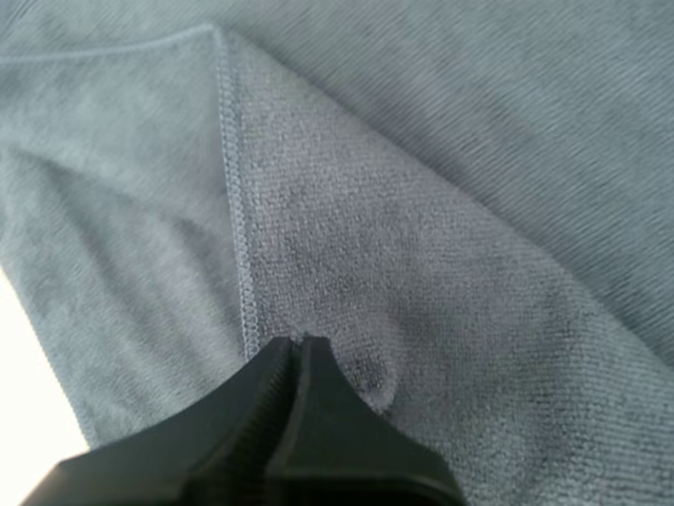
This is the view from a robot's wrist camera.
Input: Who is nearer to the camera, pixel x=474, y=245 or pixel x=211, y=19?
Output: Between pixel x=474, y=245 and pixel x=211, y=19, the one that comes first in depth is pixel x=474, y=245.
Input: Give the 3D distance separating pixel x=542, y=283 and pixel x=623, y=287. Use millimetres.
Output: Pixel x=542, y=283 and pixel x=623, y=287 sit about 37mm from each other.
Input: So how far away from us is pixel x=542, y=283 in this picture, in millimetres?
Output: Pixel x=542, y=283 is at a depth of 131mm.
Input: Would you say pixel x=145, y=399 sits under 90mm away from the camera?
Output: no
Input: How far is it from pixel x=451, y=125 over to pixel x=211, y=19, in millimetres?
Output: Taking depth into account, pixel x=451, y=125 and pixel x=211, y=19 are 106mm apart.
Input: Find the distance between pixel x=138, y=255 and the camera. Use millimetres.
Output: The distance between the lens and pixel x=138, y=255 is 179mm.
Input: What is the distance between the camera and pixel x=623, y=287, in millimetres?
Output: The depth of pixel x=623, y=287 is 144mm.
